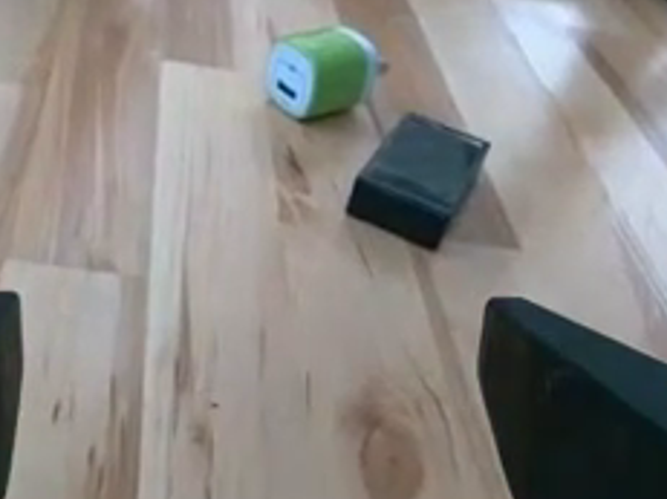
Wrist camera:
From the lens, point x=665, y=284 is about 358 mm away.
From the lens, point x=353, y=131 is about 388 mm away.
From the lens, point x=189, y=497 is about 227 mm away.
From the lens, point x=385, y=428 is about 264 mm away.
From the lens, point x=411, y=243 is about 336 mm away.
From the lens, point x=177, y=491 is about 227 mm away.
